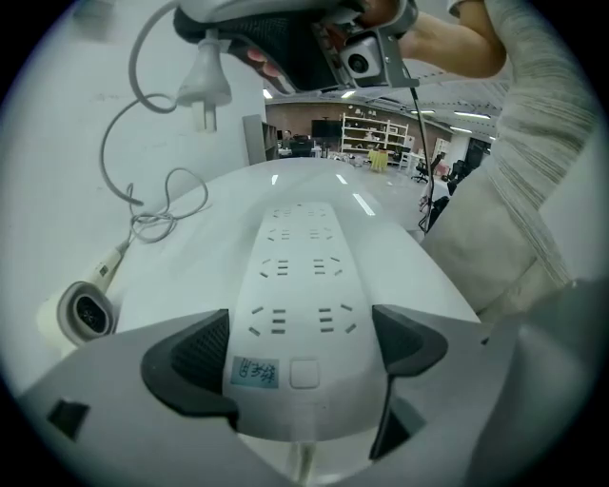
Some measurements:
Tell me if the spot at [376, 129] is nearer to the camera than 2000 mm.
No

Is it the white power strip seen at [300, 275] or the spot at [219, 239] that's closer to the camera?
The white power strip seen at [300, 275]

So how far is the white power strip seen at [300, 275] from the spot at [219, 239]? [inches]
5.2 in

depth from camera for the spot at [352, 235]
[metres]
0.183 m

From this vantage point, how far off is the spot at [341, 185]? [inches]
13.2 in

